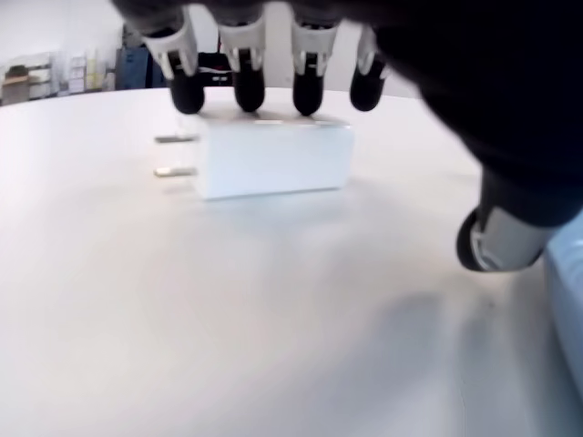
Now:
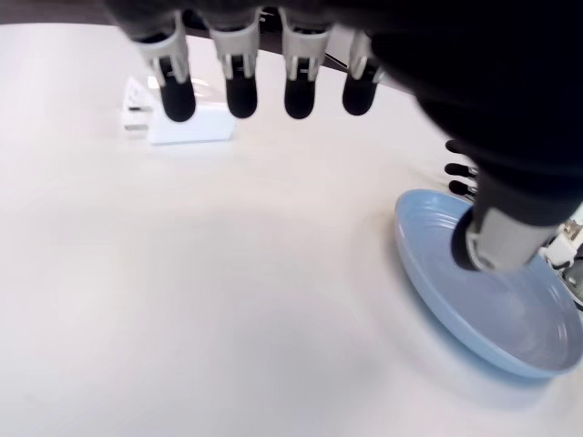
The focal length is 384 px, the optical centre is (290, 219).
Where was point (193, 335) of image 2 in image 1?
out of view
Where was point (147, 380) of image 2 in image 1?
out of view
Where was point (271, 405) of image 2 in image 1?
out of view
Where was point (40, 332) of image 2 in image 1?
out of view
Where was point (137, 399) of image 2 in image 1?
out of view
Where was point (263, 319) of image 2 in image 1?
out of view
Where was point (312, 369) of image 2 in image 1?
out of view
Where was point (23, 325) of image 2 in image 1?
out of view
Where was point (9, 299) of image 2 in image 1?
out of view
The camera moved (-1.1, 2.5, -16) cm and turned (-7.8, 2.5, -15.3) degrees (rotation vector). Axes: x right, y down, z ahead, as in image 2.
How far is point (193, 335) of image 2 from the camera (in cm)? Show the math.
Match in image 1: out of view, so can't triangulate
Depth by eye ≈ 13.2 cm
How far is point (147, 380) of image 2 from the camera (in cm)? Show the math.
Match in image 1: out of view, so can't triangulate
Depth by eye ≈ 11.0 cm
